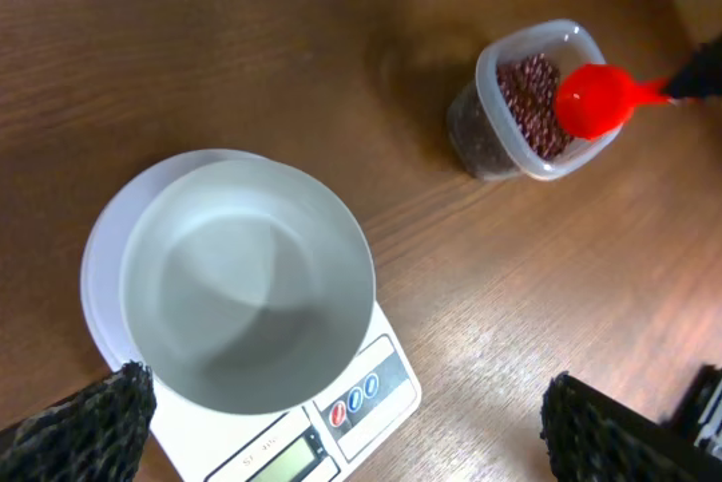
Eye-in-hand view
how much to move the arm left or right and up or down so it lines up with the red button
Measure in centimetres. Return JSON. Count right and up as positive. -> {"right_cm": -1.0, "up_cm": -14.5}
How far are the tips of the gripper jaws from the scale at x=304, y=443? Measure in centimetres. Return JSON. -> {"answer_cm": 19.1}
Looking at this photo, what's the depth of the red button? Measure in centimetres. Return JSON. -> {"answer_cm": 27.6}
